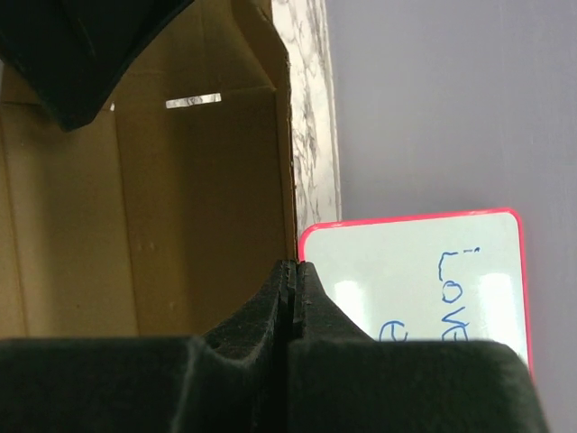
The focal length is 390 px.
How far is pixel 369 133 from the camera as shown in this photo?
22.99 inches

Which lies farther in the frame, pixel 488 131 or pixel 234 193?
pixel 488 131

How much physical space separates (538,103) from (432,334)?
0.32 meters

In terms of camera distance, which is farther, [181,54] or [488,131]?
[488,131]

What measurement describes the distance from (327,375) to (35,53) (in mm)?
149

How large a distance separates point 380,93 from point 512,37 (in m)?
0.18

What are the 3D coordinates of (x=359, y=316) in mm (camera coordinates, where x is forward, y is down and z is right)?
(423, 109, 78)

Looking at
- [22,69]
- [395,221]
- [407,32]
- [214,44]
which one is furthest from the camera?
[407,32]

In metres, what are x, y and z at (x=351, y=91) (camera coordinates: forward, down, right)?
(0.591, -0.190, 0.096)

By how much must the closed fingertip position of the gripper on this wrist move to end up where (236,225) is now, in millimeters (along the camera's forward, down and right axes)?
(49, -15, -29)

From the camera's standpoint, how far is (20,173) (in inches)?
7.06

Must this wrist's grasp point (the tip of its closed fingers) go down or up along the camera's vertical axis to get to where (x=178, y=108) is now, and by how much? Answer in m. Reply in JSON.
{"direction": "up", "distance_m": 0.075}

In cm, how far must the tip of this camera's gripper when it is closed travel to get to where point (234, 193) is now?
6.4

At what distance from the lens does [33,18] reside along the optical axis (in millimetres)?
123

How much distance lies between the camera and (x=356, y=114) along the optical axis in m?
0.59

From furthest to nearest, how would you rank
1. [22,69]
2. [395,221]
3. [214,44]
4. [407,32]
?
[407,32]
[395,221]
[214,44]
[22,69]

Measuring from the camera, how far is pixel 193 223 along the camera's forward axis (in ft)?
0.68

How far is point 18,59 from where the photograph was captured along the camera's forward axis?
130 mm

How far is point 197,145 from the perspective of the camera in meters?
0.20

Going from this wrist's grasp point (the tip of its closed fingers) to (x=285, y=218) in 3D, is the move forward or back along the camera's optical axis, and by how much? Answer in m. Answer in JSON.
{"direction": "forward", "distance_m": 0.033}

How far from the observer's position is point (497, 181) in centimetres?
50.8

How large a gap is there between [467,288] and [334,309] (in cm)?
42.4

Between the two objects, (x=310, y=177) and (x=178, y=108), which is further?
(x=310, y=177)

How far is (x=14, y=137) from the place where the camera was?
17.8cm

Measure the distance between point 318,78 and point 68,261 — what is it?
43.3cm

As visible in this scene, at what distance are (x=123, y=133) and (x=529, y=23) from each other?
20.24 inches

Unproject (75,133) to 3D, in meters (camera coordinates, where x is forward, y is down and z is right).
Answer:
(0.201, -0.042, -0.106)
